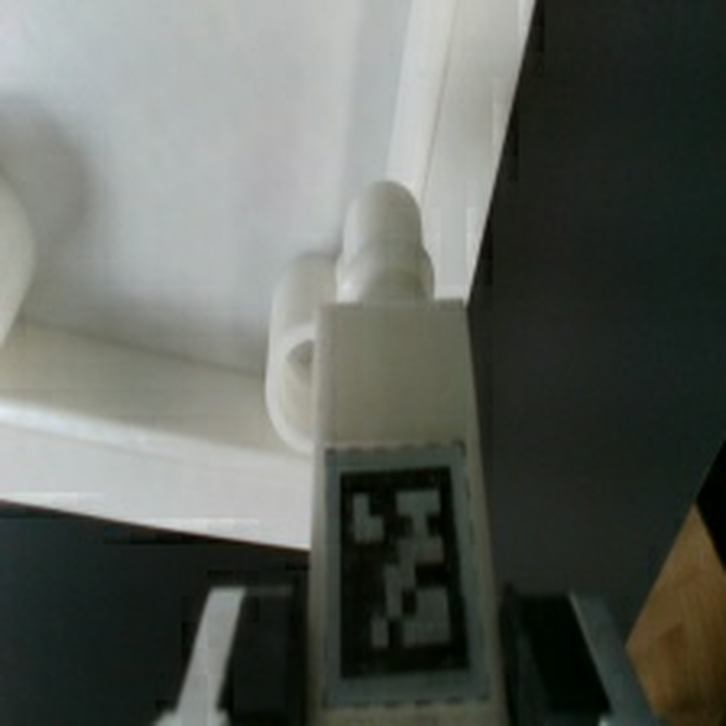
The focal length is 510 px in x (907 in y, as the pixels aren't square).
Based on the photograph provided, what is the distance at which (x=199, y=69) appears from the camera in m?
0.17

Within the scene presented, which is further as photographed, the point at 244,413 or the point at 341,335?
the point at 244,413

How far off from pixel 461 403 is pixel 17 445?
0.534ft

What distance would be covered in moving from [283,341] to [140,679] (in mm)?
164

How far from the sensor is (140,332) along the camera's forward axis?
196mm

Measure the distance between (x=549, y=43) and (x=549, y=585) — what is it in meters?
0.16

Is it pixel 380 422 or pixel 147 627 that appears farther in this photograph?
pixel 147 627

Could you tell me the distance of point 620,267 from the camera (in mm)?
203

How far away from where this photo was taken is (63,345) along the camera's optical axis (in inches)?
7.47

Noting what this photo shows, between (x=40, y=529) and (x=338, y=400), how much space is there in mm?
202

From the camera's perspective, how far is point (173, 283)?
0.19 meters

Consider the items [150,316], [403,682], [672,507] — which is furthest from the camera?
[672,507]

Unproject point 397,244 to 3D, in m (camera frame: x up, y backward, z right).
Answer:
(0.013, -0.105, 0.006)

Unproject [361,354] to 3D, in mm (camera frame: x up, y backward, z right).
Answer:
(0, -91, -1)

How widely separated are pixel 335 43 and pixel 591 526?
0.18m

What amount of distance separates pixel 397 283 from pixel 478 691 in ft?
0.15

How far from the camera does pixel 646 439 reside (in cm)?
23.7

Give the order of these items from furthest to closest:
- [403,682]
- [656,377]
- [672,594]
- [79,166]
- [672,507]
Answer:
[672,594] → [672,507] → [656,377] → [79,166] → [403,682]

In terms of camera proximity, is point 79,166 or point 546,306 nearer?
point 79,166

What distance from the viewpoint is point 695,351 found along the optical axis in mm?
221

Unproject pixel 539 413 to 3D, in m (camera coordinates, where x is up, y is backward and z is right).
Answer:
(-0.014, -0.226, 0.076)

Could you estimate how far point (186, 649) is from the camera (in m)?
0.26

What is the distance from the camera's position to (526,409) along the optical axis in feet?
0.74
